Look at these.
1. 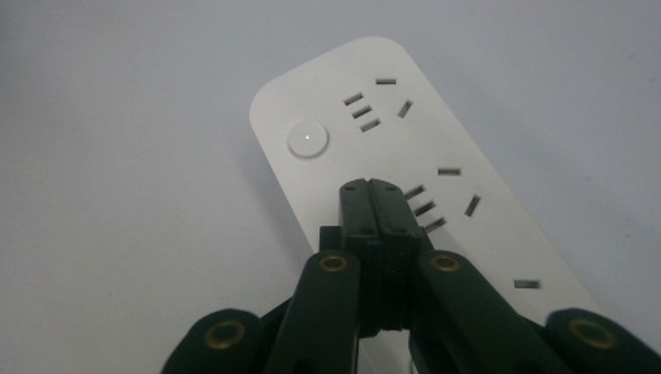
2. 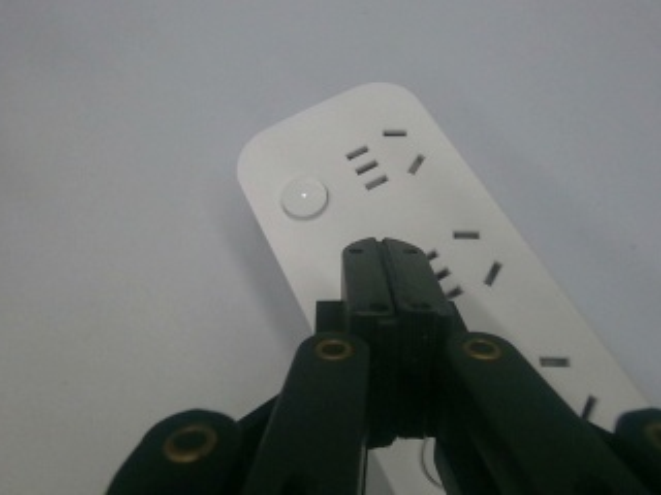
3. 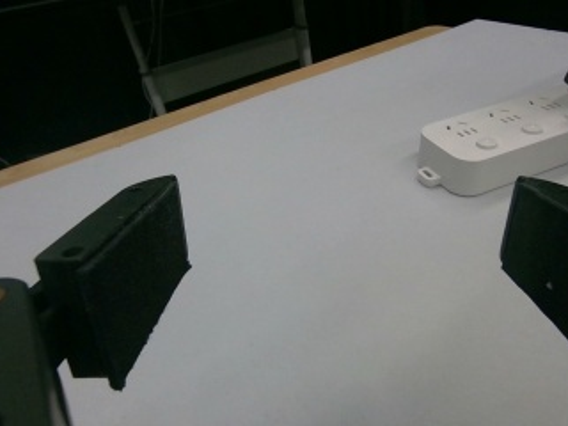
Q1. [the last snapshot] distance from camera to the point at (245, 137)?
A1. 41.5 centimetres

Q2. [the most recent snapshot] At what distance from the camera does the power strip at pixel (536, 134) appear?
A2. 27.1 centimetres

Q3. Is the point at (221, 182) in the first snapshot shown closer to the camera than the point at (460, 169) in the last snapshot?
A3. yes

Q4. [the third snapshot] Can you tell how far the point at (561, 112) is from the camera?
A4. 28.7 centimetres

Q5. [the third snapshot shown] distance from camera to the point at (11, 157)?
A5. 163.2 centimetres

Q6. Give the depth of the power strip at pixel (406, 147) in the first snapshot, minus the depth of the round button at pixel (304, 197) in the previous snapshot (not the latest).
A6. -2.1 centimetres

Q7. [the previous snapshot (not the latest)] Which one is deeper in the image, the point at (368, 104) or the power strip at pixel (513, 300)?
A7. the point at (368, 104)

